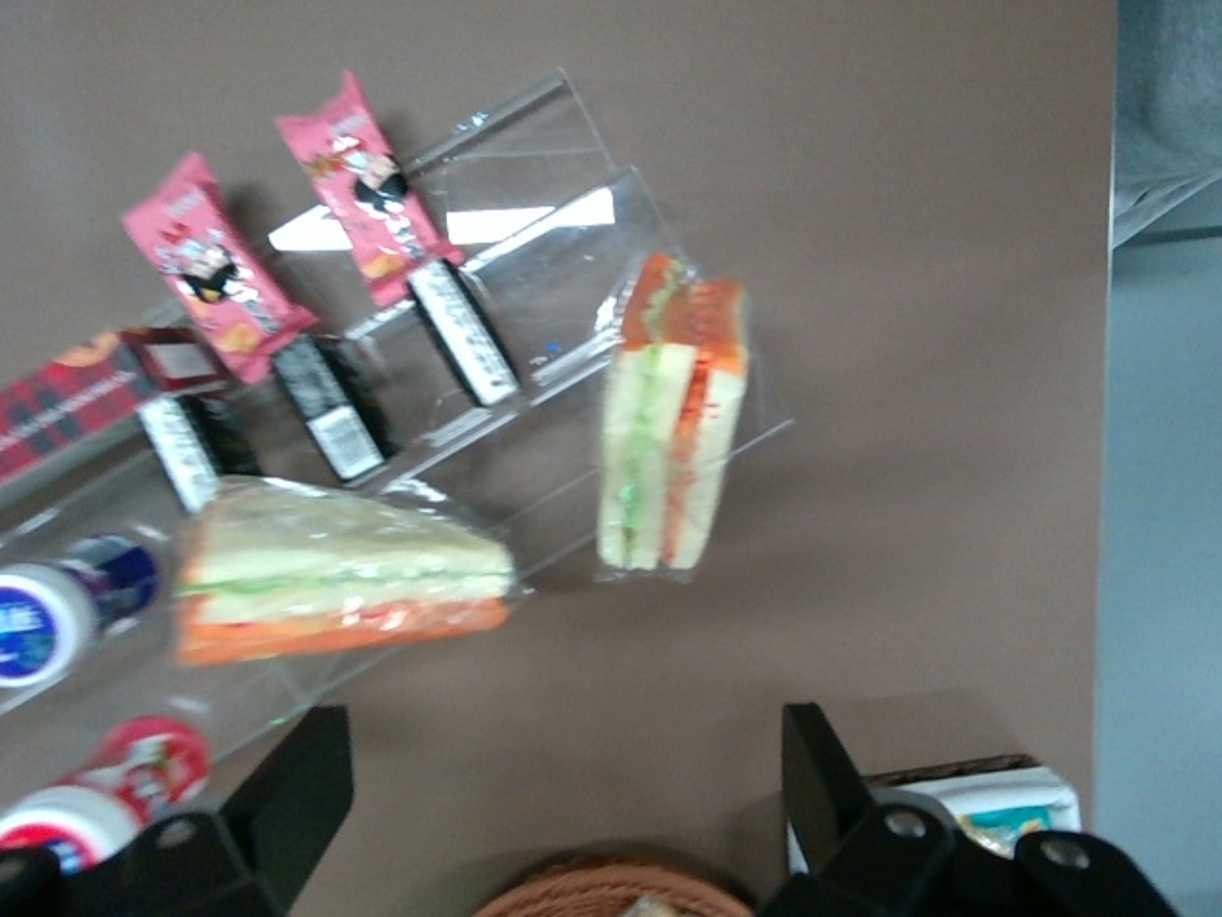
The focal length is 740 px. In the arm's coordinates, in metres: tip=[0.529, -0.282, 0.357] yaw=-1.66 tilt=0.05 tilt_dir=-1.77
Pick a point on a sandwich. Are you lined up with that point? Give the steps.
Sandwich: pixel (669, 436)
Where the gripper would land: (583, 467)
Gap right in the picture ~ 0.034 m
Gap up in the picture ~ 0.045 m
Picture right, in the arm's axes = (cos(yaw), sin(yaw)) = (cos(-1.66), sin(-1.66)) = (-0.089, -0.996)
Picture up, in the arm's axes = (-sin(yaw), cos(yaw)) = (0.996, -0.089)
Move = gap right * picture right + gap up * picture up = 0.034 * (-0.089, -0.996) + 0.045 * (0.996, -0.089) = (0.042, -0.038) m
Target = tip + move = (0.529, -0.282) + (0.042, -0.038) = (0.571, -0.320) m
Length of the move = sqrt(0.042**2 + (-0.038)**2) = 0.057 m
Lined up (within 0.02 m)? 0.057 >= 0.02, so no
